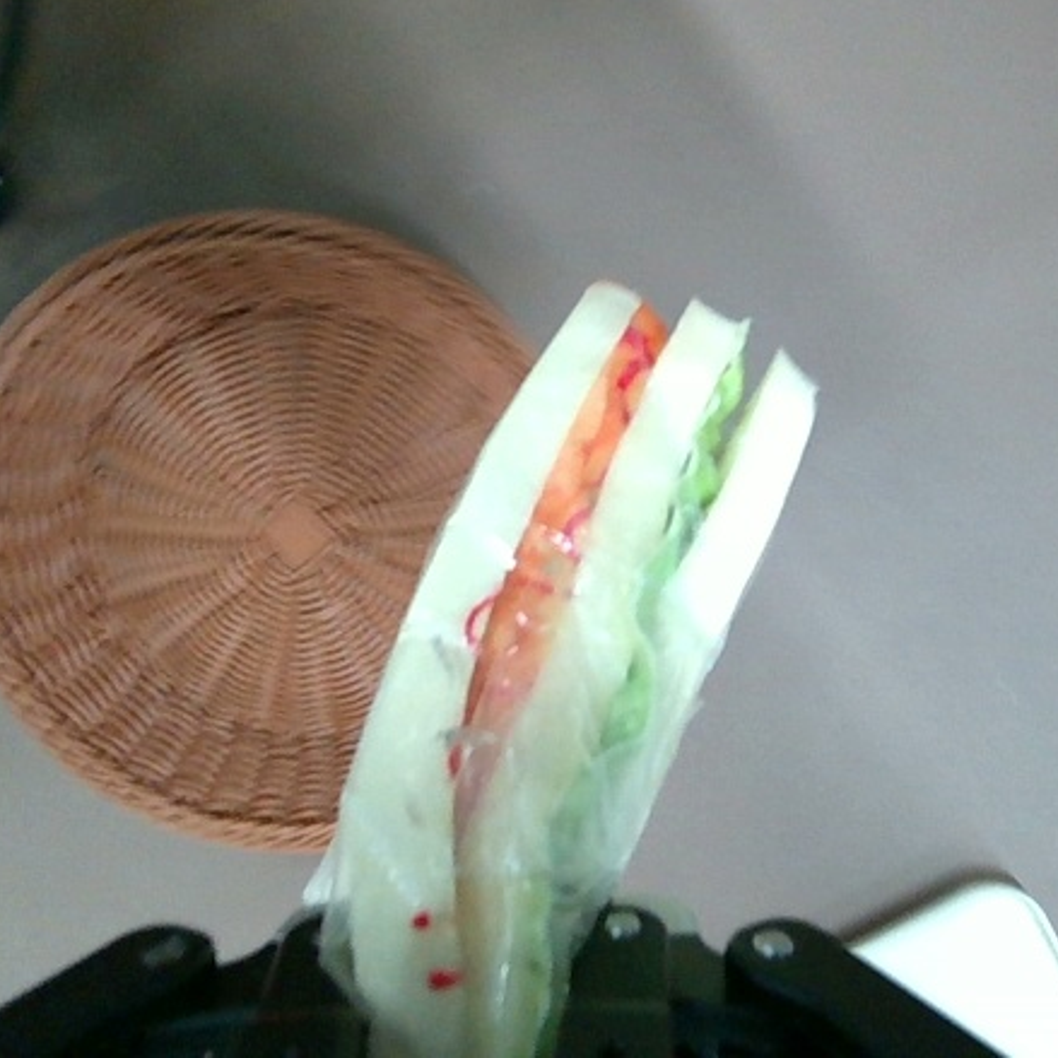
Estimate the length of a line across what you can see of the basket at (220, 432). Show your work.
True size ≈ 27.9 cm
Opposite edges: (80, 772), (313, 218)
Apparent size = √((313 - 80)² + (772 - 218)²) = 601 px
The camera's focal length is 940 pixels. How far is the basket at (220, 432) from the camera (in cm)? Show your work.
Depth = focal length × true size / apparent size = 940 × 27.9 / 601 = 43.6 cm
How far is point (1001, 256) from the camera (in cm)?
45.1
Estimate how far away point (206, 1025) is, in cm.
9.9
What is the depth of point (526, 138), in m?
0.437
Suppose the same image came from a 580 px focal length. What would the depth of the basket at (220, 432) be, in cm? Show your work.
Depth = focal length × true size / apparent size = 580 × 27.9 / 601 = 26.9 cm
